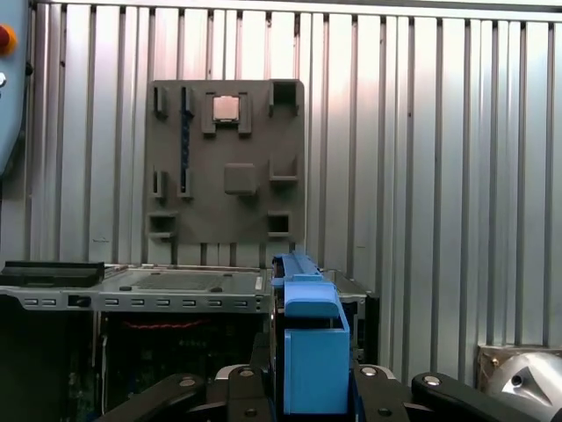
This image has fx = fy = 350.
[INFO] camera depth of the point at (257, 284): 35.3 cm
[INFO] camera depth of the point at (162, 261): 47.0 cm
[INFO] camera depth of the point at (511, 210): 48.4 cm
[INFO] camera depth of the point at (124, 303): 29.6 cm
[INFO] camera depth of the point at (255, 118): 46.8 cm
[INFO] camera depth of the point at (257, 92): 46.8 cm
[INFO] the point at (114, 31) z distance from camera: 47.4 cm
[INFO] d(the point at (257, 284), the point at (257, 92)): 26.2 cm
